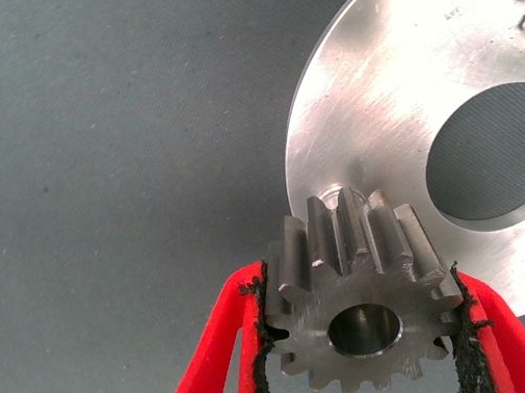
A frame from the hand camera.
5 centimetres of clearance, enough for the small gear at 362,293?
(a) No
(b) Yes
(b) Yes

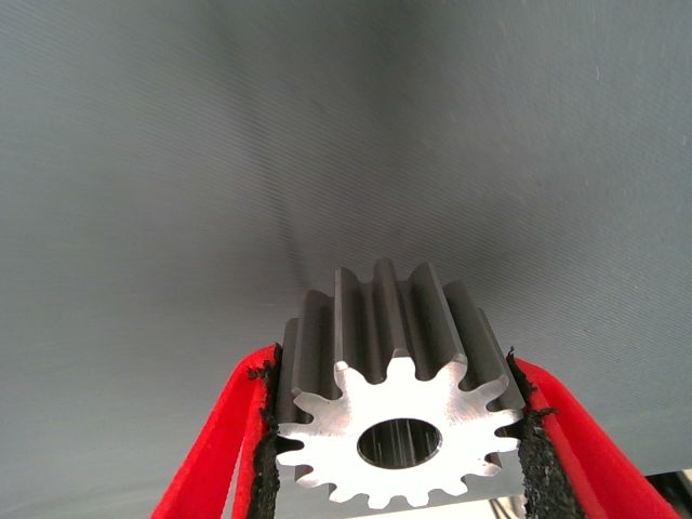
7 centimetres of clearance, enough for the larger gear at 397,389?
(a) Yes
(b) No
(a) Yes

